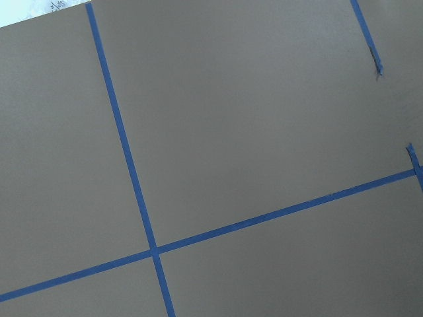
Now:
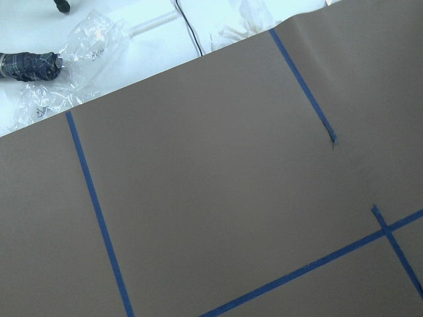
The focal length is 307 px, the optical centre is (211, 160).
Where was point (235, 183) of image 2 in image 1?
[266, 104]
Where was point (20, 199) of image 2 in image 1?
[34, 93]
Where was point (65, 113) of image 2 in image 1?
[84, 5]
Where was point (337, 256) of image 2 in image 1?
[362, 189]
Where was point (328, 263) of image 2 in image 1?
[352, 195]
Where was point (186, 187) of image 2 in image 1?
[213, 102]
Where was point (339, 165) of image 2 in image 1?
[380, 97]
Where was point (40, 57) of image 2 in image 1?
out of view
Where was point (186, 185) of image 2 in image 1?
[213, 100]
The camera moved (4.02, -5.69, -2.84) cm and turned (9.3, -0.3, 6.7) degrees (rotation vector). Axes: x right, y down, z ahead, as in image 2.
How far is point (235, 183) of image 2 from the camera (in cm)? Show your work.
Match in image 1: (266, 104)
Lens distortion: small
Without the rotation = (266, 104) rotated by (-9.3, 0.3, -6.7) degrees = (263, 148)
Parallax in y = 148 - 183 = -35 px
Pixels from centre = 148 - 160 = -12 px
Depth = (focal length * move down - pixels from centre * move ahead) / parallax = (307 * (-5.69) - (-12) * (-2.84)) / (-35) = (-1746.83 - 34.08) / (-35) = -1780.91 / (-35) = 50.9 cm
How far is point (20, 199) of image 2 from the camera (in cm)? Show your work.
Match in image 1: (34, 93)
Lens distortion: small
Without the rotation = (34, 93) rotated by (-9.3, 0.3, -6.7) degrees = (35, 164)
Parallax in y = 164 - 199 = -35 px
Pixels from centre = 164 - 160 = 4 px
Depth = (focal length * move down - pixels from centre * move ahead) / parallax = (307 * (-5.69) - 4 * (-2.84)) / (-35) = (-1746.83 - (-11.36)) / (-35) = -1735.47 / (-35) = 49.6 cm
